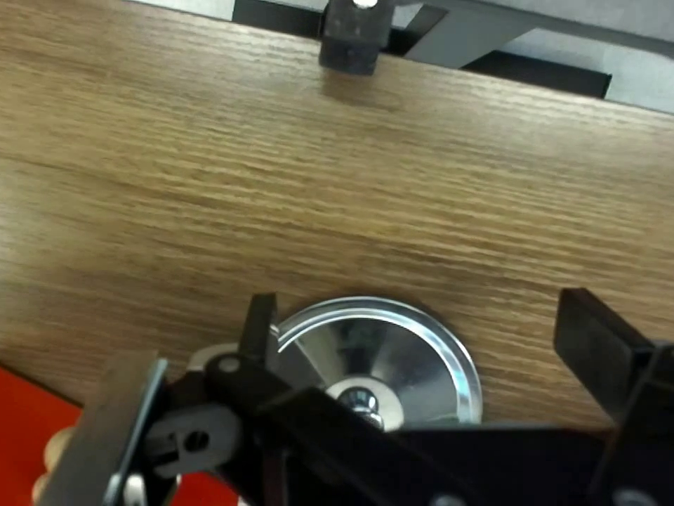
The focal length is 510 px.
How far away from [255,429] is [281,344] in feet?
0.320

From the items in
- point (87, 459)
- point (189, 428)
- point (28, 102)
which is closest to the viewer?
point (87, 459)

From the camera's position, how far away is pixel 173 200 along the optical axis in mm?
191

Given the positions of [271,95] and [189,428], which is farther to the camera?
[271,95]

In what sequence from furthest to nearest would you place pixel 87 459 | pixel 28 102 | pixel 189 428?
pixel 28 102, pixel 189 428, pixel 87 459

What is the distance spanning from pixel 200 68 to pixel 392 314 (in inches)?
4.48

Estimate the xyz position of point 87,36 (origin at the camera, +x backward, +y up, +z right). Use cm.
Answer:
(-17.9, 7.5, -8.7)

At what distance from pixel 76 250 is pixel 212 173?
6.0 centimetres

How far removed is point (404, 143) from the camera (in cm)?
18.9

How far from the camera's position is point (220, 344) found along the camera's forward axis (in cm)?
20.3

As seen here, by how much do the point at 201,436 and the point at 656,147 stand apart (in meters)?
0.185

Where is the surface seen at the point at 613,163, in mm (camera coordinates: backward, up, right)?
(-192, 33, 103)

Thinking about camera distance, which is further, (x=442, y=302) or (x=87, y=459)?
(x=442, y=302)

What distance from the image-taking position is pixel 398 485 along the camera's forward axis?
7.7 cm

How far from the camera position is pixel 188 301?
0.653ft

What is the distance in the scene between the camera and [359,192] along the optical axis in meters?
0.192

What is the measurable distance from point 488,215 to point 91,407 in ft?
0.488

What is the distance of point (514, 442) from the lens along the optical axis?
3.79 inches

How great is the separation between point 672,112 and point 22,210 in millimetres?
241

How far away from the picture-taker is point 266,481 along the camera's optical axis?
4.02 inches

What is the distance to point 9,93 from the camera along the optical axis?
18.2 centimetres

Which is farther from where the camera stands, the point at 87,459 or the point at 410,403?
the point at 410,403

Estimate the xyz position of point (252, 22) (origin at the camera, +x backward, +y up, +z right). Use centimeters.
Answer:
(-17.8, 7.9, -2.9)
